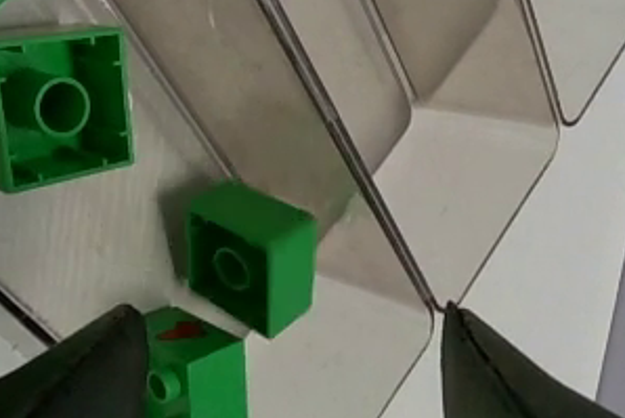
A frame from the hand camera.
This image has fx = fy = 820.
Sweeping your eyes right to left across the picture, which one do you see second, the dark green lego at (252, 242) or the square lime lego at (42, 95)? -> The square lime lego.
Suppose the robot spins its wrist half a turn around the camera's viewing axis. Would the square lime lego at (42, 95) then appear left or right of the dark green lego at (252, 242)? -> Right.
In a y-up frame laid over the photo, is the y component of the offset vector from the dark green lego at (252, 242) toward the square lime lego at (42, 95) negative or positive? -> Positive.
